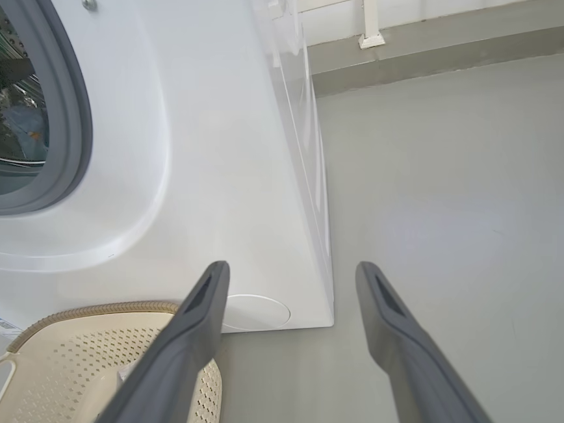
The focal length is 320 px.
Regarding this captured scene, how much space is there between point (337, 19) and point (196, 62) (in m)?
0.897

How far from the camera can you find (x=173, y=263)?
1.116 ft

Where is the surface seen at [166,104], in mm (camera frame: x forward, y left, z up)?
(214, 77, 72)

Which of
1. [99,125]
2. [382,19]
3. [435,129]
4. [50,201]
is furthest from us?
[382,19]

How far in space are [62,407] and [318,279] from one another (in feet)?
1.417

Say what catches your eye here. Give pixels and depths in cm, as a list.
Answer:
- grey gasket [74,135]: 25.1 cm
- basket [62,369]: 45.0 cm

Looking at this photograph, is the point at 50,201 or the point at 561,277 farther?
the point at 561,277

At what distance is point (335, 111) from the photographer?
893 millimetres

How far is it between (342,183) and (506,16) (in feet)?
2.427

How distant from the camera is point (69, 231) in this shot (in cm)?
34.1

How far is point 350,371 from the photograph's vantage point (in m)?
0.406

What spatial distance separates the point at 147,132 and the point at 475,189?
0.556 metres

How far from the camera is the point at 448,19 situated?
94.4cm

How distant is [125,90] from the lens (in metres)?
0.226

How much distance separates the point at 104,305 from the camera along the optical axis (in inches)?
16.40

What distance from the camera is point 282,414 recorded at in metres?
0.393

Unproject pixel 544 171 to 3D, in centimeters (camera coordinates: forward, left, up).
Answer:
(55.4, -47.2, 7.1)

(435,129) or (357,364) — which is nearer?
(357,364)
